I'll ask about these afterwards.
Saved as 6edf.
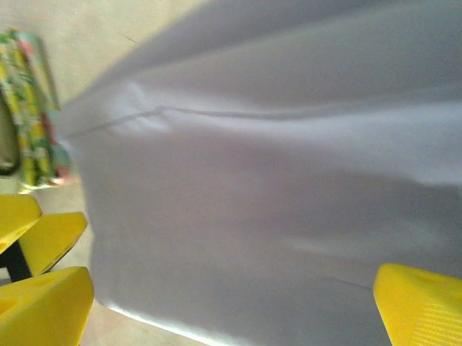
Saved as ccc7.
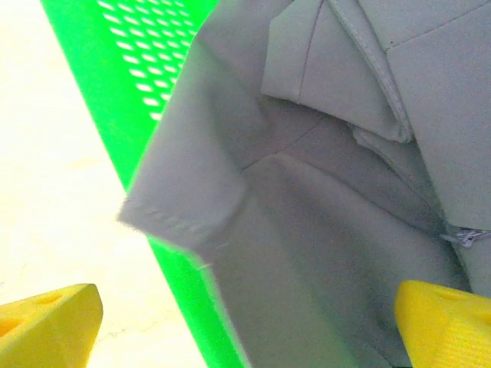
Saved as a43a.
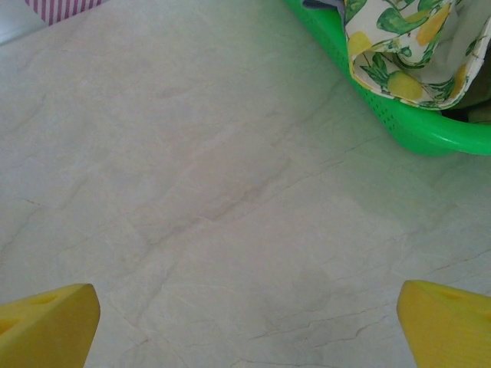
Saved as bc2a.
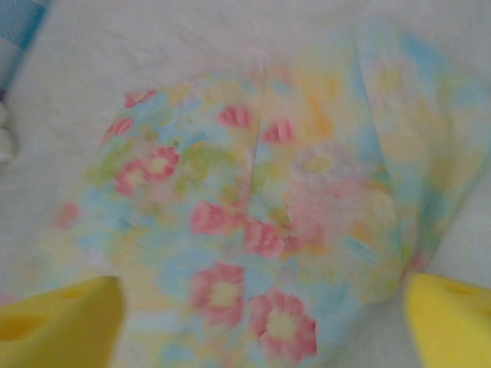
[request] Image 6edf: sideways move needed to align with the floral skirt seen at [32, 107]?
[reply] 24.1 centimetres left
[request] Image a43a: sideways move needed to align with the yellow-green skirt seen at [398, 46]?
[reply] 7.8 centimetres right
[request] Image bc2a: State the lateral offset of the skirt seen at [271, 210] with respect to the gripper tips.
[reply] 0.9 centimetres right
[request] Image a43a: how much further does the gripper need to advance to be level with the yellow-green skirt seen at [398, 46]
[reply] 10.1 centimetres
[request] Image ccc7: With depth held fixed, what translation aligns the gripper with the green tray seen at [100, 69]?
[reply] 6.0 centimetres left, 6.1 centimetres up
